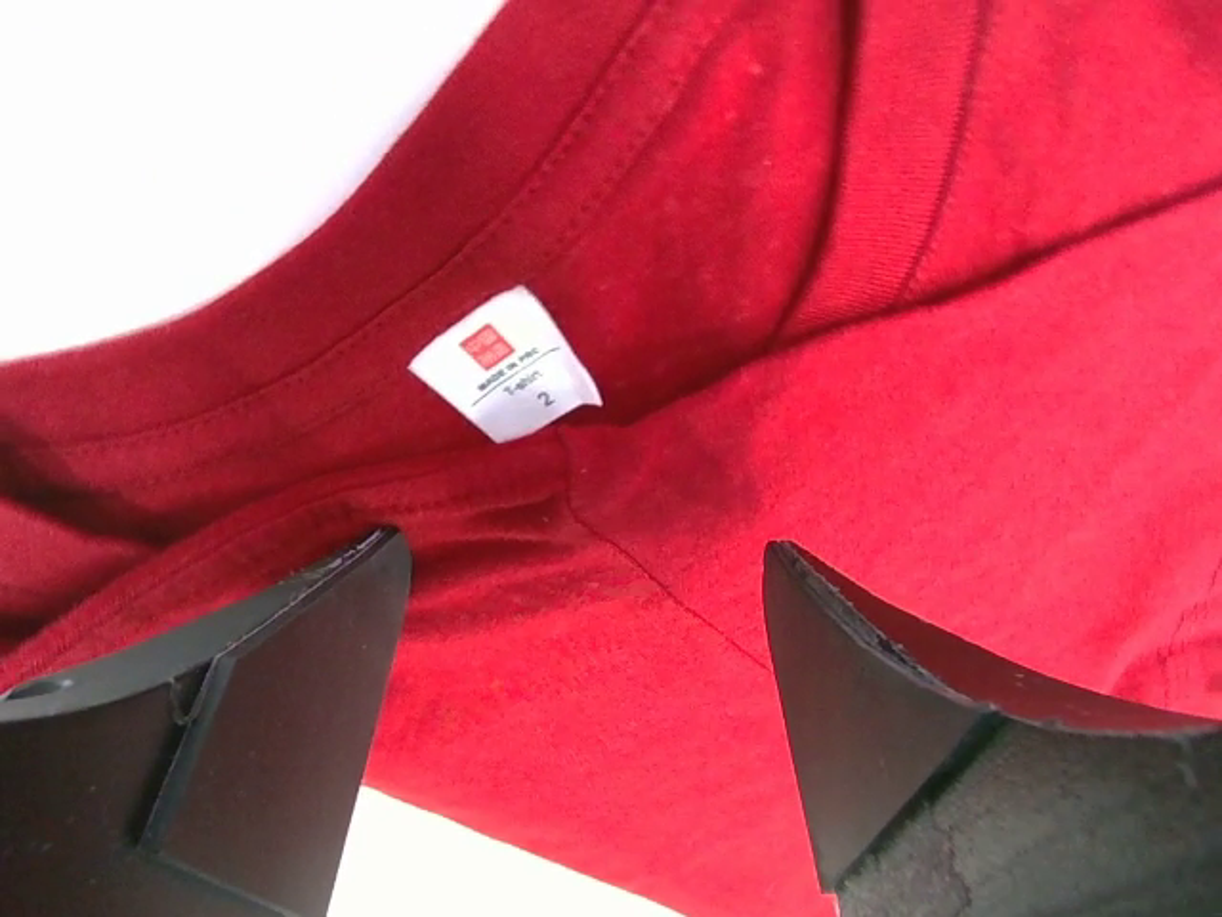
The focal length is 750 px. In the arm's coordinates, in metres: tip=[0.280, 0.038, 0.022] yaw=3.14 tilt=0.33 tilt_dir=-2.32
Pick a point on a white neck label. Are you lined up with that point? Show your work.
White neck label: at (503, 363)
Going straight down, the gripper lands at: (579, 546)
Gap right in the picture ~ -0.011 m
Gap up in the picture ~ 0.039 m
Picture right, in the arm's axes = (cos(yaw), sin(yaw)) = (cos(3.14), sin(3.14)) = (-1.000, 0.002)
Picture up, in the arm's axes = (-sin(yaw), cos(yaw)) = (-0.002, -1.000)
Move = gap right * picture right + gap up * picture up = -0.011 * (-1.000, 0.002) + 0.039 * (-0.002, -1.000) = (0.011, -0.039) m
Goal = tip + move = (0.280, 0.038) + (0.011, -0.039) = (0.291, -0.001) m
Length of the move = sqrt(0.011**2 + (-0.039)**2) = 0.041 m
Lined up (within 0.02 m)? 0.041 >= 0.02, so no
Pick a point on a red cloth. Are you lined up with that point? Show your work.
Red cloth: at (875, 268)
Going straight down, the gripper lands at: (579, 546)
Gap right in the picture ~ 0.058 m
Gap up in the picture ~ 0.049 m
Picture right, in the arm's axes = (cos(yaw), sin(yaw)) = (cos(3.14), sin(3.14)) = (-1.000, 0.002)
Picture up, in the arm's axes = (-sin(yaw), cos(yaw)) = (-0.002, -1.000)
Move = gap right * picture right + gap up * picture up = 0.058 * (-1.000, 0.002) + 0.049 * (-0.002, -1.000) = (-0.058, -0.049) m
Goal = tip + move = (0.280, 0.038) + (-0.058, -0.049) = (0.222, -0.011) m
Length of the move = sqrt((-0.058)**2 + (-0.049)**2) = 0.076 m
Lined up (within 0.02 m)? 0.076 >= 0.02, so no
